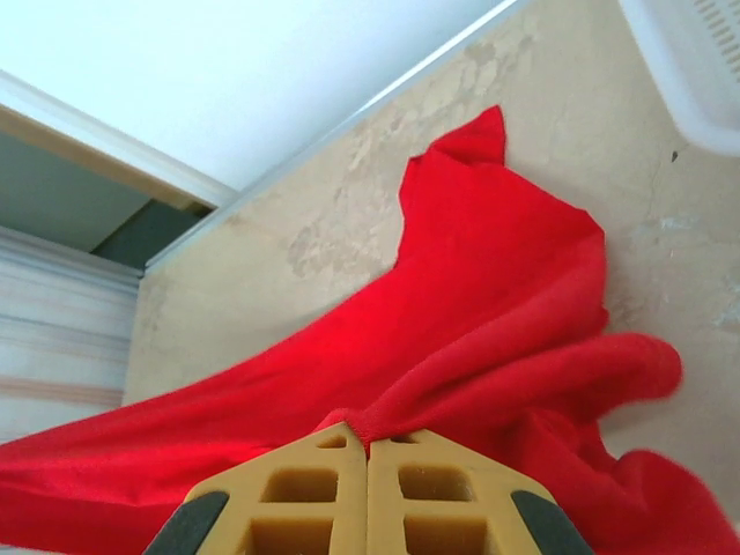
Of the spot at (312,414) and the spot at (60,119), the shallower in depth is the spot at (312,414).
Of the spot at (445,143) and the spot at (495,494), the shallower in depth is the spot at (495,494).
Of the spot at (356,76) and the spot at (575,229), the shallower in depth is the spot at (575,229).
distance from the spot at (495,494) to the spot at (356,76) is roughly 0.691 m
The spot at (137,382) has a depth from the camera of 0.803 m.
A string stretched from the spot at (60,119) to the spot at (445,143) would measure 0.598 m.
